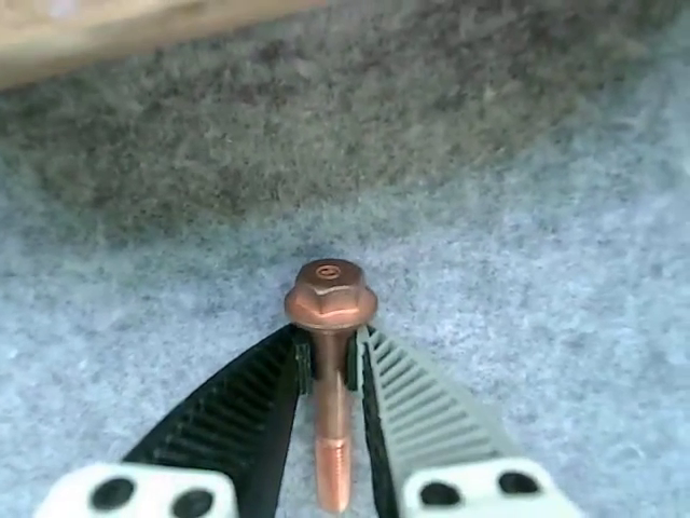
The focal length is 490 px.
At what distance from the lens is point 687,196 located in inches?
4.06

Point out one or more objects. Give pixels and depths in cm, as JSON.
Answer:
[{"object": "copper bolt", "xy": [331, 393], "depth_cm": 11.5}]

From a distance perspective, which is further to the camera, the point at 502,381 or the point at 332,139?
the point at 502,381

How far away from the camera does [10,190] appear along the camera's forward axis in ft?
0.34

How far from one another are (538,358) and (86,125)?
0.374ft

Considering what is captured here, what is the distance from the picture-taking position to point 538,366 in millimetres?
120

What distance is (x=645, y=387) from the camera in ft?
0.40

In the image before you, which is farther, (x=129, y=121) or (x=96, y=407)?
(x=96, y=407)

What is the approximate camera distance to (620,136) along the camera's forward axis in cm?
9.9

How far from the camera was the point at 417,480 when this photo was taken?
0.242 ft

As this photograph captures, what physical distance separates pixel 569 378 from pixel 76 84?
0.13 metres

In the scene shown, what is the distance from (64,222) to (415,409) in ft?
0.28

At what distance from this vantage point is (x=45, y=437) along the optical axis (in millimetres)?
131

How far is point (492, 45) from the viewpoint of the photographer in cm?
9.2

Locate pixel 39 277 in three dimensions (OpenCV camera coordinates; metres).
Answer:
(-0.070, 0.005, 0.112)

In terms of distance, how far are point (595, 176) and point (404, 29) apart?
50 millimetres

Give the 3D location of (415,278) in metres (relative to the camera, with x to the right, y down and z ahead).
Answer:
(0.016, 0.005, 0.111)
